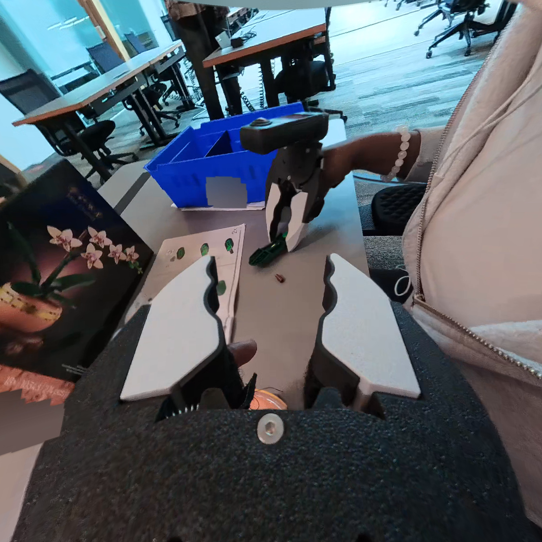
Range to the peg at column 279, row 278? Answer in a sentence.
Looking through the camera, the peg at column 279, row 278 is about 31.9cm away.

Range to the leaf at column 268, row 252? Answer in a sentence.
Looking through the camera, the leaf at column 268, row 252 is about 34.4cm away.

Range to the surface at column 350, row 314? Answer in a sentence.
Looking through the camera, the surface at column 350, row 314 is about 8.4cm away.

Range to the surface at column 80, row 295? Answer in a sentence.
Looking through the camera, the surface at column 80, row 295 is about 29.9cm away.

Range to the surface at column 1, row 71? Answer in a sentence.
Looking through the camera, the surface at column 1, row 71 is about 334.6cm away.

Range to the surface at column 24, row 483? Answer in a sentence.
Looking through the camera, the surface at column 24, row 483 is about 24.2cm away.

